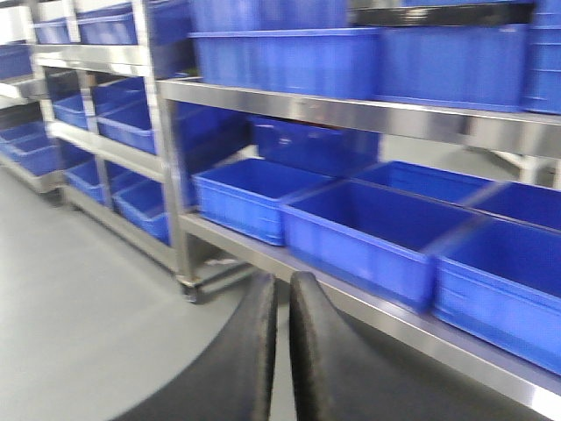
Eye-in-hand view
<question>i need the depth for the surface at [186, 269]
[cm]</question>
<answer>Approximately 173.7cm</answer>
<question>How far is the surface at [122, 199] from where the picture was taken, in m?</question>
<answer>Approximately 2.102m</answer>
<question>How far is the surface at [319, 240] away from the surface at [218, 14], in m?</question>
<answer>Approximately 0.776m</answer>
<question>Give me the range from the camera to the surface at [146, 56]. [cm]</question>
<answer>Approximately 150.0cm</answer>
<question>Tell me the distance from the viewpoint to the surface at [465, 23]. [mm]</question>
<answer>Approximately 872mm</answer>
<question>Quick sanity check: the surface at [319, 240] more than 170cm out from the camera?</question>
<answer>No</answer>
